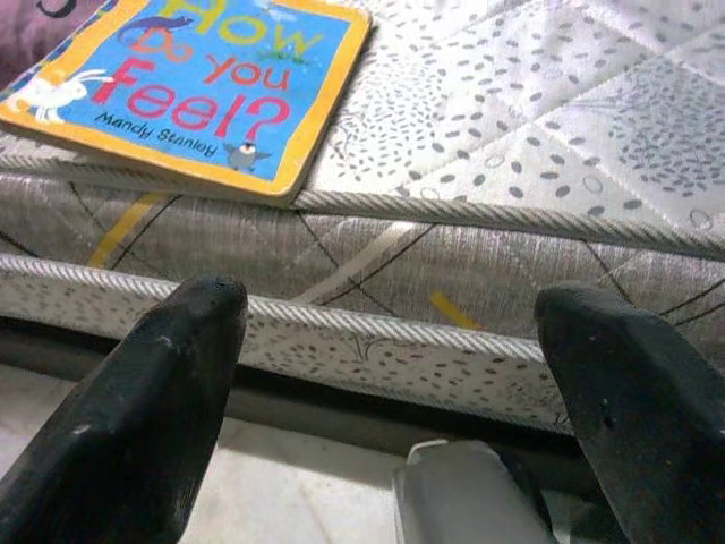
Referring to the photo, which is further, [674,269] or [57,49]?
[57,49]

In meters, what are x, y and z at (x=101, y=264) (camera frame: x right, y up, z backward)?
(-0.170, 0.007, -0.293)

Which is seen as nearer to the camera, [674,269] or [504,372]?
[674,269]

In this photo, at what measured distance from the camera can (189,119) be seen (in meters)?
0.241

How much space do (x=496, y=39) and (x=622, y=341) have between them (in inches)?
10.56

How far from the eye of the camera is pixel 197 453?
0.075 m

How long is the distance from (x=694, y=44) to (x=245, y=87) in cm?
25.5

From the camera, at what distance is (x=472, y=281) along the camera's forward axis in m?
0.223

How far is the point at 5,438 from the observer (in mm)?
618

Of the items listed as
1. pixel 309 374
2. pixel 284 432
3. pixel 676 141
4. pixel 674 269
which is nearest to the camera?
pixel 674 269

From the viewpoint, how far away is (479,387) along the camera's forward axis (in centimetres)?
30.2

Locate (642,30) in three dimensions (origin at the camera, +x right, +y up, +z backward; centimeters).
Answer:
(16.4, 14.6, -27.0)

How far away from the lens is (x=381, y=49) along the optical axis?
291 millimetres

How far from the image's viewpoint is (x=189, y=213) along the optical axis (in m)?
0.246

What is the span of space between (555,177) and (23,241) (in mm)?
326

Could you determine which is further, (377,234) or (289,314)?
(289,314)

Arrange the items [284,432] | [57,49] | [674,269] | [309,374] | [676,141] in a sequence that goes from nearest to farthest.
[674,269]
[676,141]
[57,49]
[309,374]
[284,432]

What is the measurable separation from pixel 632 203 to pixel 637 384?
0.170 meters

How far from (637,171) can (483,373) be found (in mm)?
138

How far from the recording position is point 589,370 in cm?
7.8

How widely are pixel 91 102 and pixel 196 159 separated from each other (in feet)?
0.230

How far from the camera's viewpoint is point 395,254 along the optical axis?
22.7 cm

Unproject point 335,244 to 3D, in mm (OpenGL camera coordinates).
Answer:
(-16, 16, -234)
